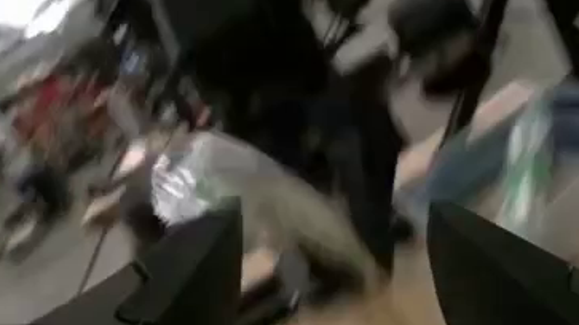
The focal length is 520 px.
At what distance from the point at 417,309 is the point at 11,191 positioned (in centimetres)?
506.5

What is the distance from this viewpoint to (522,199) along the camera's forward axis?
1.424 ft

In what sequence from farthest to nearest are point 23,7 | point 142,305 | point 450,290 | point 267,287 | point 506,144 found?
1. point 23,7
2. point 267,287
3. point 506,144
4. point 450,290
5. point 142,305

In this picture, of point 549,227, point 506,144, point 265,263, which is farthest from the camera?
point 265,263

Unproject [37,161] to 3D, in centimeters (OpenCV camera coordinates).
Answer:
(-230.0, -1.1, 475.8)

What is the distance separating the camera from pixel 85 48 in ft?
14.887

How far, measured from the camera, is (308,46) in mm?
236

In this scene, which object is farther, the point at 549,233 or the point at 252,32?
the point at 549,233

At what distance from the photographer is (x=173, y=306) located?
6.3 cm

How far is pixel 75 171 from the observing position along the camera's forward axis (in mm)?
4834

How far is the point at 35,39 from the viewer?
14.521 ft

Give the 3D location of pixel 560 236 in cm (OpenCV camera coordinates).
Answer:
(22.7, 6.2, 42.8)

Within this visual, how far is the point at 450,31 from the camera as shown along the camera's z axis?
0.210 meters

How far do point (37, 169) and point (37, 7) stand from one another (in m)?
1.458

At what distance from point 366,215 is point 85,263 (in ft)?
14.103

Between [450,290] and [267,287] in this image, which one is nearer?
[450,290]

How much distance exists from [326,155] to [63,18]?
4789 mm

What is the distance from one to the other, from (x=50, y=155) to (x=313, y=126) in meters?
5.040

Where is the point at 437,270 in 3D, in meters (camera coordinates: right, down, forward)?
(0.029, 0.021, 0.100)

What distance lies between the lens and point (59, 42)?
14.692 feet

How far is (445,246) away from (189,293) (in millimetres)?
51

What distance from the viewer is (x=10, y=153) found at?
469.0 cm
